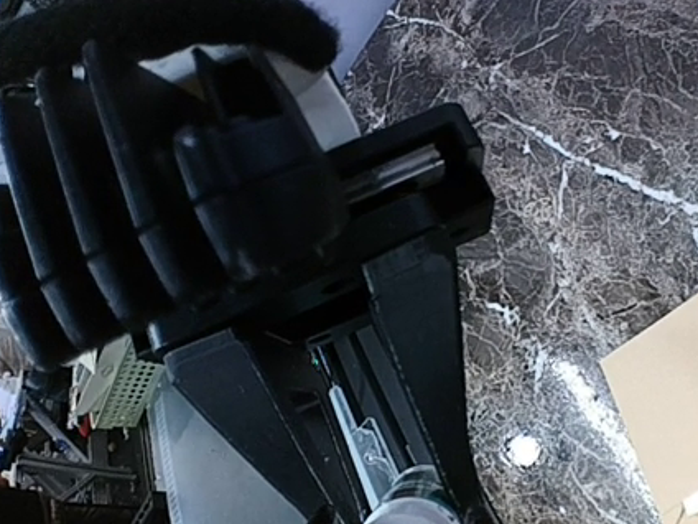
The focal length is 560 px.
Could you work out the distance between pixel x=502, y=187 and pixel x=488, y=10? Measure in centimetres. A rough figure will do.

Looks like 18 centimetres.

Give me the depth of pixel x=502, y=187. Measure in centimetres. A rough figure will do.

It's roughly 39 centimetres from the lens.

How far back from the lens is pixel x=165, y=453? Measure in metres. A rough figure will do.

Somewhere near 0.78 metres.

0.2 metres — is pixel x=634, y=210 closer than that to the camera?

no

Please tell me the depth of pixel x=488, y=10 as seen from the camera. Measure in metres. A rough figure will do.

0.45 metres or so.

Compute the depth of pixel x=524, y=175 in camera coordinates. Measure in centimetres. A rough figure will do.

The camera is 38 centimetres from pixel x=524, y=175.

